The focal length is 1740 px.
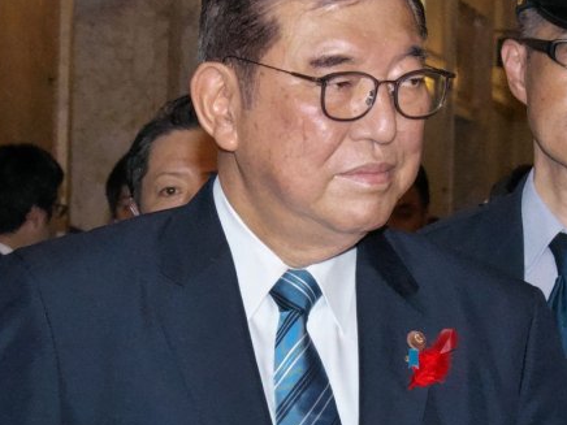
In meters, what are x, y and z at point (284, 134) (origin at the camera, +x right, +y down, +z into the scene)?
(0.00, -0.10, 2.13)

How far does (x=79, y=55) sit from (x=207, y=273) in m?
9.86

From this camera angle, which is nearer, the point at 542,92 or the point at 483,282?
the point at 483,282

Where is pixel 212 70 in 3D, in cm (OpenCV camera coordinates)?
(-9, -18, 223)

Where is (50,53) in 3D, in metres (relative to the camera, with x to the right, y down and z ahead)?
(-1.37, -0.93, 10.23)

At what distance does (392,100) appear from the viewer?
2.09 meters

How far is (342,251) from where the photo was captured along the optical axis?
2217 millimetres

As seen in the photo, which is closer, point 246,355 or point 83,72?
point 246,355

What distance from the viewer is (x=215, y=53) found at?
2.24 metres

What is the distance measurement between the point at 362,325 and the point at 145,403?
0.31 meters

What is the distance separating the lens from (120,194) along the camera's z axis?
5.19 meters

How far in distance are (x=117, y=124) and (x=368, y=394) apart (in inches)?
378

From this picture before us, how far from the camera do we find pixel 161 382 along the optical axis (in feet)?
6.73

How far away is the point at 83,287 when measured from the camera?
2071mm

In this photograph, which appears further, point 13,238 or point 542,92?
point 13,238

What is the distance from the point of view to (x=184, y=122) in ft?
12.9

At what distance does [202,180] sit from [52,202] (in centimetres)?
270

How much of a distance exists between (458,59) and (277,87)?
15750mm

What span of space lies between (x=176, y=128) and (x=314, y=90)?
1.85m

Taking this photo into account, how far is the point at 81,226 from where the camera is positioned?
1109 centimetres

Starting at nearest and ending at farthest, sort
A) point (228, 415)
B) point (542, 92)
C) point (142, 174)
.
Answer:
point (228, 415)
point (542, 92)
point (142, 174)

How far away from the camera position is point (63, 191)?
10.2m

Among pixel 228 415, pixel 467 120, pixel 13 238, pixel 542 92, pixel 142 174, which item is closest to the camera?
pixel 228 415
